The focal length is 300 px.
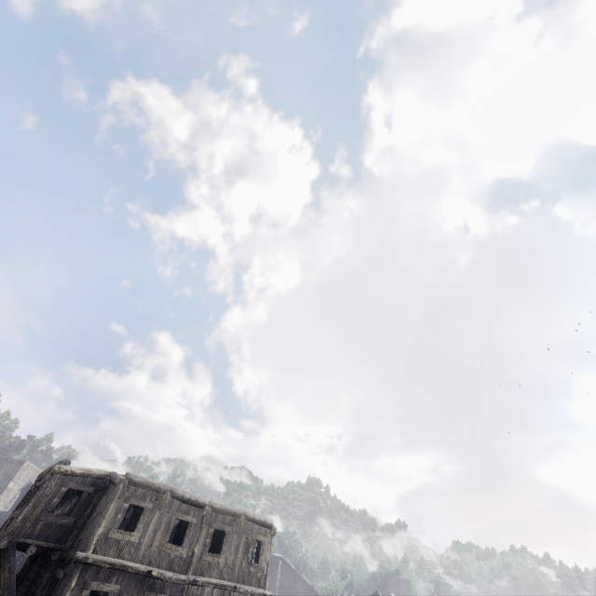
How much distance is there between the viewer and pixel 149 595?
477 inches

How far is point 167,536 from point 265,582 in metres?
6.05

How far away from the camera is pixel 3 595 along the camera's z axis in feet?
36.5

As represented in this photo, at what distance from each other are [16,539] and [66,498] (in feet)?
17.7

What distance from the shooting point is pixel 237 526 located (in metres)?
15.8

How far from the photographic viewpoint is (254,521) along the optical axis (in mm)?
16422

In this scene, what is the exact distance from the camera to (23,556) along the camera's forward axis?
29078 millimetres

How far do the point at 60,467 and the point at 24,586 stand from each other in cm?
568

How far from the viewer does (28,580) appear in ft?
45.5

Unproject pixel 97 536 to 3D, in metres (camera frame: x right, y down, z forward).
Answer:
(-8.03, 9.56, 11.92)

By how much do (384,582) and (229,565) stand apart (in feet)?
214

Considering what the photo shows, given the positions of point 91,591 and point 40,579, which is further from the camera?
point 91,591

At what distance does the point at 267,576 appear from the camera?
51.1ft

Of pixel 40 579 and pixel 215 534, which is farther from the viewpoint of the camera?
pixel 215 534

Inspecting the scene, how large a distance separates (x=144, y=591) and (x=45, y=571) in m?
4.67

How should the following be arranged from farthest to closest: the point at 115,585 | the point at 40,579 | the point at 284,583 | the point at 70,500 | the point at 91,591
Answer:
the point at 284,583
the point at 70,500
the point at 91,591
the point at 40,579
the point at 115,585

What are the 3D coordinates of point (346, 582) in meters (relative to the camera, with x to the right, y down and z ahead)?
(7.97, 46.39, 48.59)

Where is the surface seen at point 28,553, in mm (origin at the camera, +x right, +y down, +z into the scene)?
(-10602, 10052, 11719)

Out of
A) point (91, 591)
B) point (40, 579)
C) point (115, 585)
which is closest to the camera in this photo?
point (115, 585)

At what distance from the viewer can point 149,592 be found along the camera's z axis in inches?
479

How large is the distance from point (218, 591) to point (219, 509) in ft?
10.3

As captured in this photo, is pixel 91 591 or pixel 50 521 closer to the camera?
pixel 50 521

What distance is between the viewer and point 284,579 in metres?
41.6
